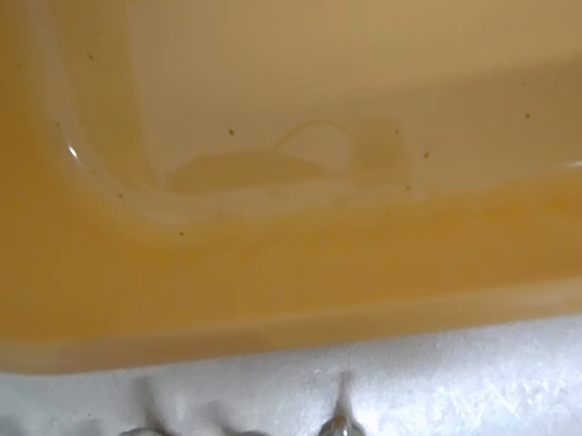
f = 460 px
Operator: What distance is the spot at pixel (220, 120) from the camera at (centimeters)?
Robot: It's roughly 13.2 centimeters from the lens.
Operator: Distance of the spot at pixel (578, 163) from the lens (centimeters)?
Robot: I'd say 11.4 centimeters.
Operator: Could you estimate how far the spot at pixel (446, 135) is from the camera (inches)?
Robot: 4.7 inches from the camera.
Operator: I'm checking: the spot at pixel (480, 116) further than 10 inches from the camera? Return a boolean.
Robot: false
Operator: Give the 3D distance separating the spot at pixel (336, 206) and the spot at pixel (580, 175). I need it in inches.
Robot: Close to 2.6 inches.
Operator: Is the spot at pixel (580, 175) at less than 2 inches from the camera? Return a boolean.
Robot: false
